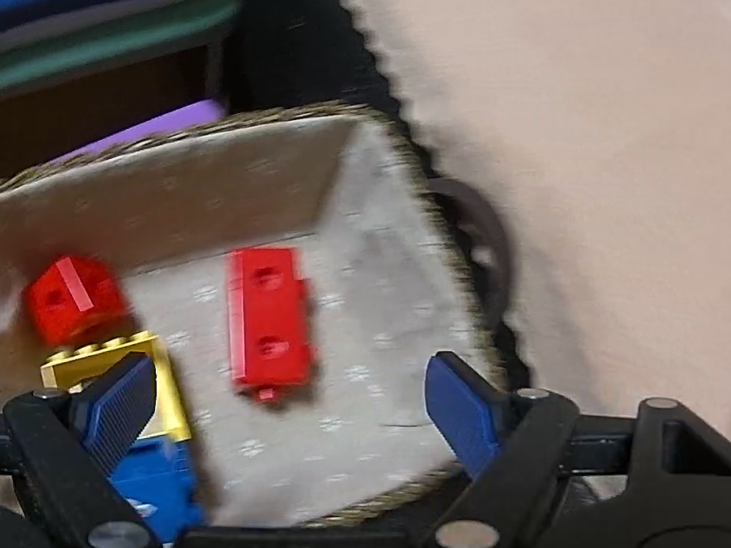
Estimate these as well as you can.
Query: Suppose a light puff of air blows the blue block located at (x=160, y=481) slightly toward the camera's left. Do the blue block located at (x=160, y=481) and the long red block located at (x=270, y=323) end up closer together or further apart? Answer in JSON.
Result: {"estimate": "further apart"}
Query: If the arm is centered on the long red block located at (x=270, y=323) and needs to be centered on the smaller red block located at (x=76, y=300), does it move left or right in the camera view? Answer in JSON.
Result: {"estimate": "left"}
